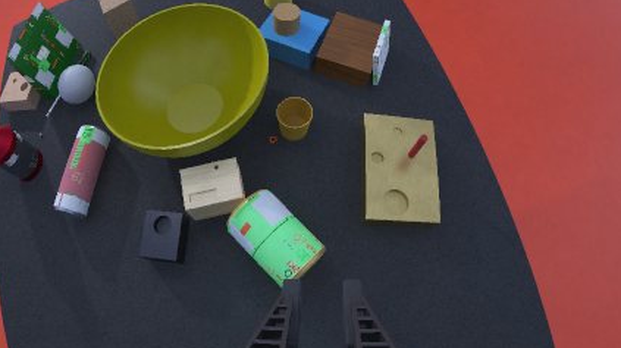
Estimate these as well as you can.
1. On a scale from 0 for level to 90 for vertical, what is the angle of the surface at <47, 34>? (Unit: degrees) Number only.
76
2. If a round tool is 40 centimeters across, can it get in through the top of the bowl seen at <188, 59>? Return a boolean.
false
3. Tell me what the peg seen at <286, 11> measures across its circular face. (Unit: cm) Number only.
4
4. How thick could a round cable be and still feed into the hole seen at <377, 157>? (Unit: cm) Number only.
2
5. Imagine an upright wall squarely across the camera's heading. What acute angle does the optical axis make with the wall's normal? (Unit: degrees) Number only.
69
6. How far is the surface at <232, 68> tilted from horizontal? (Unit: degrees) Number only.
43
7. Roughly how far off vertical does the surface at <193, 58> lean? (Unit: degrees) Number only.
48
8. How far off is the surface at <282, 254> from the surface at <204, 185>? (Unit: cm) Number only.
13
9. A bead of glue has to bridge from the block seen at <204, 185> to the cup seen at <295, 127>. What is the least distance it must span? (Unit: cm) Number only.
8
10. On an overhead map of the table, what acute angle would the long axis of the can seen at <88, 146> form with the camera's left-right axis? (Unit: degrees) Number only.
81
